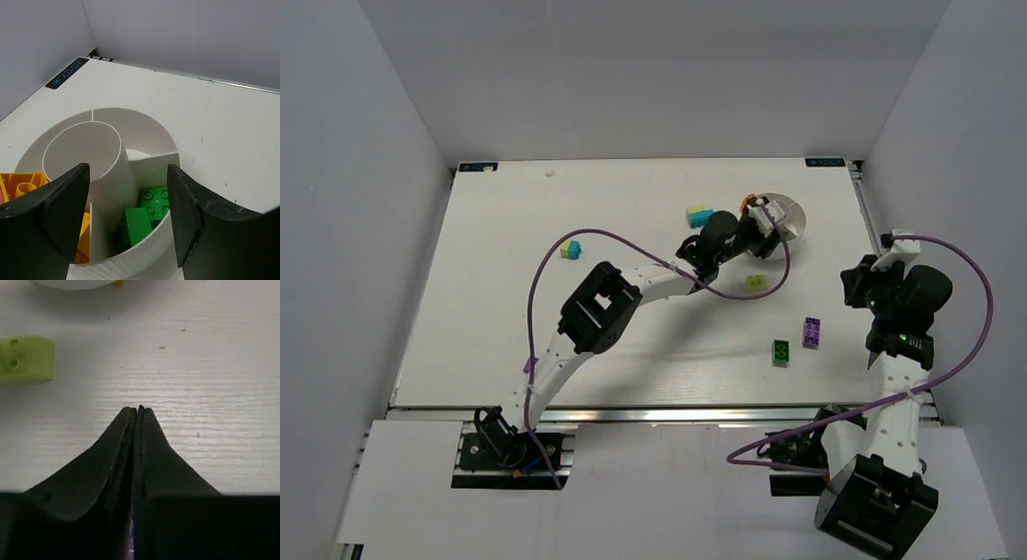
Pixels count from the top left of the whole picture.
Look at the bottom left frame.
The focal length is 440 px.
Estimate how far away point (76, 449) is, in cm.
32.5
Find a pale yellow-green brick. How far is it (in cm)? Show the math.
Position in the image: (21, 361)
Edges: (20, 336), (20, 382)
Apparent size = 382 - 336 = 46 px
Physical size ≈ 3.5 cm
Distance from the camera = focal length × physical size / apparent size = 440 × 3.5 / 46 = 33.5 cm
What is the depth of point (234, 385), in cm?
32.7
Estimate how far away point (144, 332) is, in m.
0.35
